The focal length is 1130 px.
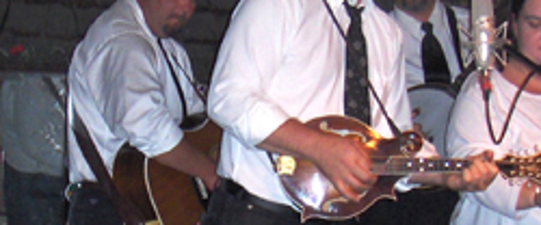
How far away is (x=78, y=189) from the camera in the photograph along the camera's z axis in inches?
164

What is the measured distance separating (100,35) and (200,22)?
1.67 metres

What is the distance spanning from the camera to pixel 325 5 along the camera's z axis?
9.94ft

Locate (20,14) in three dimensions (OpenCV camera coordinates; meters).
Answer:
(-1.21, -0.48, 5.37)

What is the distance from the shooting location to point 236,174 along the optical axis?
292 centimetres

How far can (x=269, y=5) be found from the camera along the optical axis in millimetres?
2906

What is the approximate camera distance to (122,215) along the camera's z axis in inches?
159

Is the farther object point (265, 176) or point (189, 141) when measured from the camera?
point (189, 141)

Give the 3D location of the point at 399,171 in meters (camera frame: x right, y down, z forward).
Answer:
(0.31, 0.14, 2.83)

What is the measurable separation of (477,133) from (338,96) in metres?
0.49

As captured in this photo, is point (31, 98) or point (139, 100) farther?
point (31, 98)

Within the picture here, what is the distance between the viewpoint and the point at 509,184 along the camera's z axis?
3119mm

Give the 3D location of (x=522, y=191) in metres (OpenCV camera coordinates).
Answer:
(0.66, 0.21, 3.10)

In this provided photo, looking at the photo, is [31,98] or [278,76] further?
[31,98]

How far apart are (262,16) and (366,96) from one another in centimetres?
36

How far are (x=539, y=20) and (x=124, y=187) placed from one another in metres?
1.58

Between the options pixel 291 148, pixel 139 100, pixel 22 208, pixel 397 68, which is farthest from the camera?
pixel 22 208

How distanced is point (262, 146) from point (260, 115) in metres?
0.08

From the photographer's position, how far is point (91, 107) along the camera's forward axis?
4186mm

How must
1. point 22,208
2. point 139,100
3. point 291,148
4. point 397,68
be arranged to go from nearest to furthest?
point 291,148
point 397,68
point 139,100
point 22,208

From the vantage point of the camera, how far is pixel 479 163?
2882 mm

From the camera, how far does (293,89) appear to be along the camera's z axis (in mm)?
2925

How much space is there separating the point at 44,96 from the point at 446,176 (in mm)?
2602
